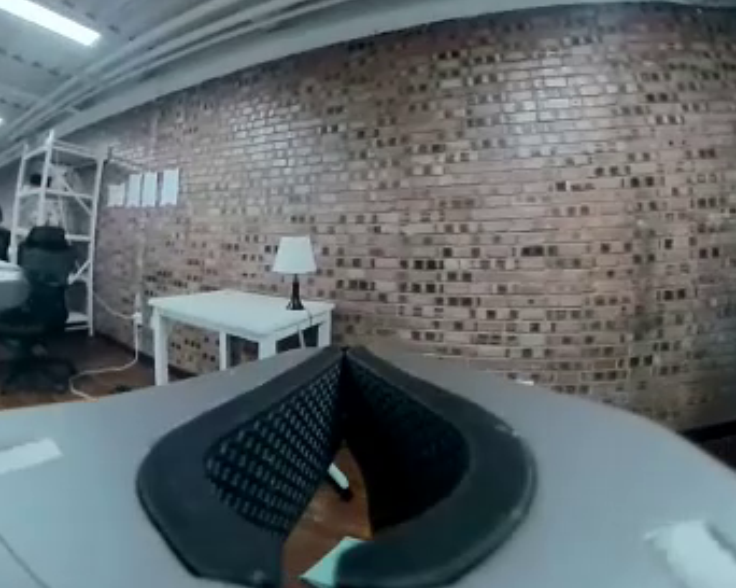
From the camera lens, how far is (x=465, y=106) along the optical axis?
4.772ft

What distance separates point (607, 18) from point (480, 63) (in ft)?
2.629

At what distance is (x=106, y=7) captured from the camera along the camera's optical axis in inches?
58.03

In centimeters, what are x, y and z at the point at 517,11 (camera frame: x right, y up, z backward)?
(89.1, 148.4, -125.7)

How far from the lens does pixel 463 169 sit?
4.970 feet

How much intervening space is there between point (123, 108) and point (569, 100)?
12.678ft

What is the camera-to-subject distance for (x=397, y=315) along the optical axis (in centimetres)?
173.5

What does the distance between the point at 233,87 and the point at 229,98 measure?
0.091 meters

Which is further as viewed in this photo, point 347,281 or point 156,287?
point 156,287

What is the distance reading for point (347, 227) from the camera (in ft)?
5.772

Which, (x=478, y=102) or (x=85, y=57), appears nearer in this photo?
(x=478, y=102)

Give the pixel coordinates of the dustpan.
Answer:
(326, 571)

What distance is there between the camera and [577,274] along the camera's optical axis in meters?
1.423

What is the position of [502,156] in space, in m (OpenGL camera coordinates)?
(0.683, 0.646, -1.441)

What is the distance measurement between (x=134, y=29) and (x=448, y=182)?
3074 millimetres

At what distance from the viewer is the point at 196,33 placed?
154.6 cm

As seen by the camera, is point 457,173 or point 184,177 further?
point 184,177

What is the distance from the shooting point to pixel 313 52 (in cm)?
168.4
